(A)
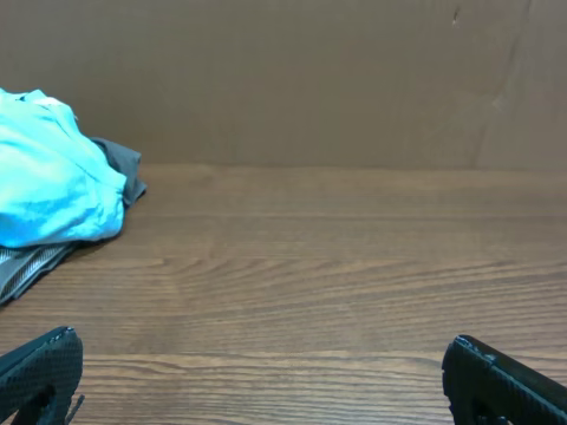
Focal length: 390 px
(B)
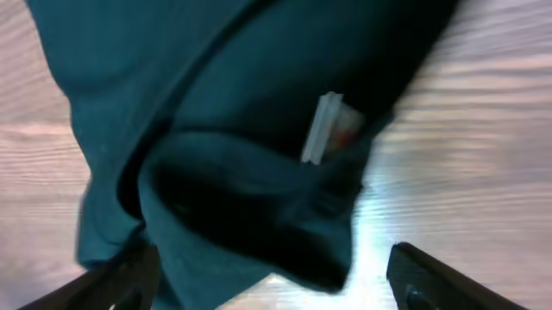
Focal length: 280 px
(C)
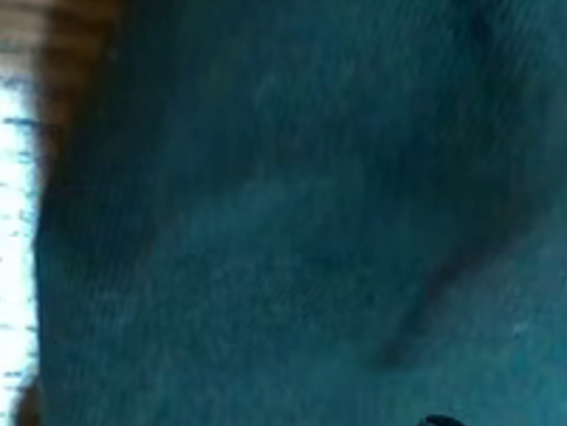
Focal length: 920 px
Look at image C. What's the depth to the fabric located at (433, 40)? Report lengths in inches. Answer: 3.4 in
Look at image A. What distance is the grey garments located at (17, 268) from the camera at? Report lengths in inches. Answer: 12.6 in
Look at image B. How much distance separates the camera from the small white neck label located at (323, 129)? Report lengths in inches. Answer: 6.5 in
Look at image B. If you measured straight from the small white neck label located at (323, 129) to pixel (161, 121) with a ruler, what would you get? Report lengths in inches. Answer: 4.5 in
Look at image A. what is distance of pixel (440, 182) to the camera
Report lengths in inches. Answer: 23.2 in
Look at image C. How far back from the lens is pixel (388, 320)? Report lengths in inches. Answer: 4.2 in
